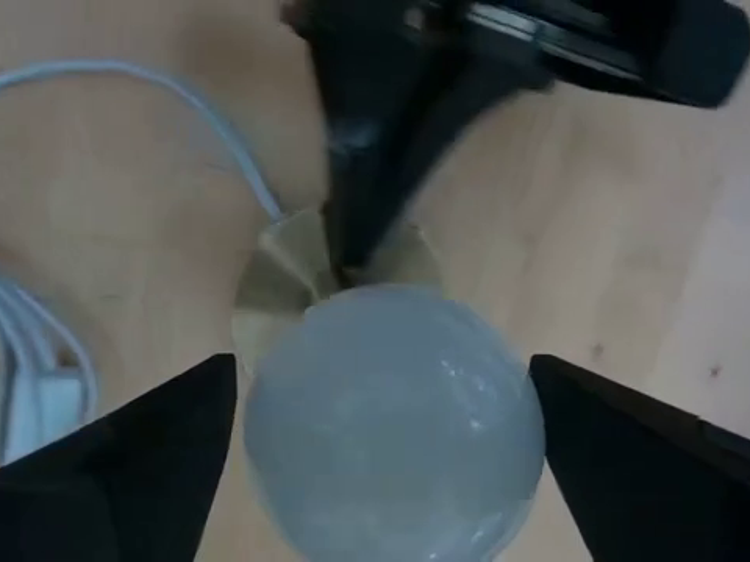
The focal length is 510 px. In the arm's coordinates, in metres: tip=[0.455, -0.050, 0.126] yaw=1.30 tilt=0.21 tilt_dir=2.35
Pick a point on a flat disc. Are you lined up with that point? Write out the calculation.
Flat disc: at (275, 273)
Where the gripper would land: (383, 369)
Error right in the image ≈ -0.024 m
Error up in the image ≈ 0.003 m
Image right, in the arm's axes = (cos(yaw), sin(yaw)) = (cos(1.30), sin(1.30)) = (0.267, 0.964)
Image up, in the arm's axes = (-sin(yaw), cos(yaw)) = (-0.964, 0.267)
Move = error right × image right + error up × image up = -0.024 × (0.267, 0.964) + 0.003 × (-0.964, 0.267) = (-0.009, -0.022) m
New position = tip + move = (0.455, -0.050) + (-0.009, -0.022) = (0.446, -0.072) m
Length of the move = √((-0.009)² + (-0.022)²) = 0.024 m
Lined up (within 0.02 m)? 0.024 ≥ 0.02, so no
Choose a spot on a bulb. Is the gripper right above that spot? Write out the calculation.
Bulb: at (386, 430)
Where the gripper would land: (383, 369)
Error right in the image ≈ -0.002 m
Error up in the image ≈ -0.007 m
Image right, in the arm's axes = (cos(yaw), sin(yaw)) = (cos(1.30), sin(1.30)) = (0.267, 0.964)
Image up, in the arm's axes = (-sin(yaw), cos(yaw)) = (-0.964, 0.267)
Move = error right × image right + error up × image up = -0.002 × (0.267, 0.964) + (-0.007) × (-0.964, 0.267) = (0.006, -0.004) m
New position = tip + move = (0.455, -0.050) + (0.006, -0.004) = (0.461, -0.054) m
Length of the move = √(0.006² + (-0.004)²) = 0.007 m
Lined up (within 0.02 m)? 0.007 < 0.02, so yes
